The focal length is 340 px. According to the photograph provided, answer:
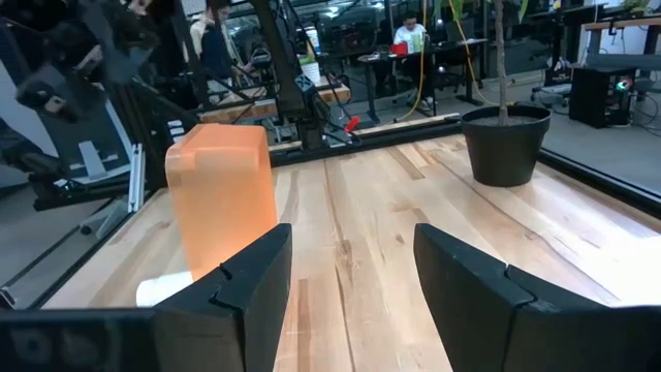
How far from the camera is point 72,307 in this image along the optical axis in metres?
0.402

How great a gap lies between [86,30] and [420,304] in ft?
1.359

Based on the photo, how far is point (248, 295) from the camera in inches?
2.55

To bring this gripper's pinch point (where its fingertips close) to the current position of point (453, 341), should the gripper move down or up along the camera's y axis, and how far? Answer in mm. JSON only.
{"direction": "down", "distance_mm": 19}

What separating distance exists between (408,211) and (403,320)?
8.04 inches

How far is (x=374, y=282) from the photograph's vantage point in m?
0.358

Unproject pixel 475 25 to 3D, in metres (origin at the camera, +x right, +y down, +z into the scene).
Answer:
(1.596, -1.719, 3.578)

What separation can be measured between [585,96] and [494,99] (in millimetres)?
774

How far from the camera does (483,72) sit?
11.990 feet

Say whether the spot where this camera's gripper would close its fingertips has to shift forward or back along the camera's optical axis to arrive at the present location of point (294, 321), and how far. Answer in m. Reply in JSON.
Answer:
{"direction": "forward", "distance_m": 0.216}

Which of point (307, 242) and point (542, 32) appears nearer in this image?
point (307, 242)

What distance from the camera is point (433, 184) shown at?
21.70 inches

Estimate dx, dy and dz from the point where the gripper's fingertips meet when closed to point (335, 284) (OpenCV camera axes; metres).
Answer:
(-0.001, 0.089, 0.256)

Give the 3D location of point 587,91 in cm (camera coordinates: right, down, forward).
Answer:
(219.8, -79.6, 280.8)

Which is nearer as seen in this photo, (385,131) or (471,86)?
(385,131)

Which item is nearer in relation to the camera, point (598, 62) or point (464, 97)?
point (598, 62)

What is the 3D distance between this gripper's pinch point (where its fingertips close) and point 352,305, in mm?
246

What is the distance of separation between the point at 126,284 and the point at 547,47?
4.503m

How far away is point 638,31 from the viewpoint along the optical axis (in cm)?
288.2

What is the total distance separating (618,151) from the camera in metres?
2.393

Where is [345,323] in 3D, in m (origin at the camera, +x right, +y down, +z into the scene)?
(0.017, 0.128, 0.312)

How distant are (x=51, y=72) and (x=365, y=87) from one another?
3.511 m

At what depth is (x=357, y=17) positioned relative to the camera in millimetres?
3452

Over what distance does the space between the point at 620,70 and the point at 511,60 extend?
173.6 centimetres

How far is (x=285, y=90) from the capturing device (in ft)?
2.279

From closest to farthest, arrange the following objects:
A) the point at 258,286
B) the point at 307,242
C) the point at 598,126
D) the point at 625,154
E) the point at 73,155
the point at 258,286 < the point at 307,242 < the point at 73,155 < the point at 625,154 < the point at 598,126

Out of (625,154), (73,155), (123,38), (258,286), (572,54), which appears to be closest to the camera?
(258,286)
